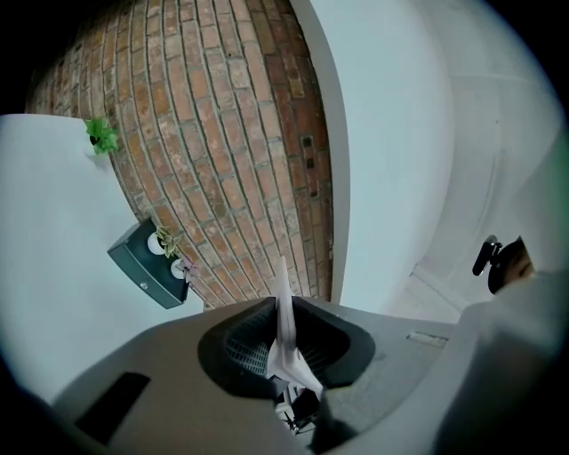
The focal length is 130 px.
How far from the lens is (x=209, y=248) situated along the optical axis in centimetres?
47.4

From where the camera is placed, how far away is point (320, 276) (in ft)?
2.65

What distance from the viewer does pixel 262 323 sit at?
8.1cm

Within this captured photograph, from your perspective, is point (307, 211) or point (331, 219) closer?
point (307, 211)

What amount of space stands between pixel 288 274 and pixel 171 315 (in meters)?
0.55

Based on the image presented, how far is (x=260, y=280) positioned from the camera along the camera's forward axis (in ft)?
2.09

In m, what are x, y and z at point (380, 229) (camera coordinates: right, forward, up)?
(0.430, 0.525, -0.008)

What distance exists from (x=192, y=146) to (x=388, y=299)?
182.7 cm

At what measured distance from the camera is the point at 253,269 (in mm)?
595

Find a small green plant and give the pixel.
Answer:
(103, 135)

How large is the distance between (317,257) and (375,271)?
1.253 ft

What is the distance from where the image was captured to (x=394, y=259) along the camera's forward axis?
71.4 cm

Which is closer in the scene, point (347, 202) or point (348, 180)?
point (348, 180)

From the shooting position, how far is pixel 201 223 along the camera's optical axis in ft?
1.40

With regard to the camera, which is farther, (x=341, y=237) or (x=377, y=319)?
(x=341, y=237)

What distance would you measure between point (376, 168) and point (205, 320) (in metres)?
0.54

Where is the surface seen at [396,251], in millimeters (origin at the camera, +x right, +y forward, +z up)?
(702, 682, -149)

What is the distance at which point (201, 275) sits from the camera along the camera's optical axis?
50.9 centimetres

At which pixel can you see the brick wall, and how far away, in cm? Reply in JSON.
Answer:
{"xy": [239, 150], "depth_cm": 37.5}

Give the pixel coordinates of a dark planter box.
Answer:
(147,264)
